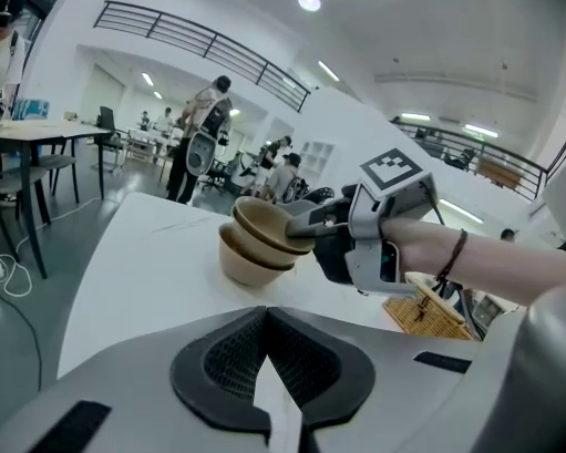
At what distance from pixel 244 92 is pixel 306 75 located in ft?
6.69

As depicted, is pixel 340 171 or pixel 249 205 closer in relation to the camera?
pixel 249 205

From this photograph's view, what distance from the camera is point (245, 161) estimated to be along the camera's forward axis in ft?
11.81

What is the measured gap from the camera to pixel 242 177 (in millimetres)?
3613

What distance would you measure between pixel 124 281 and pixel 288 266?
0.18 metres

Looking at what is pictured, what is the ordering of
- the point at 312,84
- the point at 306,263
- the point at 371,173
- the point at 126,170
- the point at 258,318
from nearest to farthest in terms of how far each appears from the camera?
the point at 258,318 → the point at 371,173 → the point at 306,263 → the point at 126,170 → the point at 312,84

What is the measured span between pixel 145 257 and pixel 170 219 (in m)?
0.12

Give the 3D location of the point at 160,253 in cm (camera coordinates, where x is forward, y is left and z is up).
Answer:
(17.7, 15.4, -3.4)

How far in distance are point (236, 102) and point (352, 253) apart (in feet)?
16.26

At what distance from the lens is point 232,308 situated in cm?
16.9

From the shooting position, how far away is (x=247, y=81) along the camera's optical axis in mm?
3309

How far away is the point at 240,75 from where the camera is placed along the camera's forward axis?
3.17 meters

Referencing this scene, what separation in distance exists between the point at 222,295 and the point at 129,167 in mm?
3572

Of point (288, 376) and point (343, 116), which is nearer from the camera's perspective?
point (288, 376)

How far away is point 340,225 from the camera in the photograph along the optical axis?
0.19 metres

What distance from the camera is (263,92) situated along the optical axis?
3595 millimetres

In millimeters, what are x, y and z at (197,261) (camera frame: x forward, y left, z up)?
(206, 114, -49)

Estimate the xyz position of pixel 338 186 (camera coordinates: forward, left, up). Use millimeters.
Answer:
(3018, -1028, 731)

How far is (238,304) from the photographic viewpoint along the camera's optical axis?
0.18m

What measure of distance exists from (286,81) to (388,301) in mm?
5373

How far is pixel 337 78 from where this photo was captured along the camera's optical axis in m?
4.14

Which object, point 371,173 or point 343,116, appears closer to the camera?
point 371,173

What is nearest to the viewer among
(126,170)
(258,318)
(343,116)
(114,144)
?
(258,318)
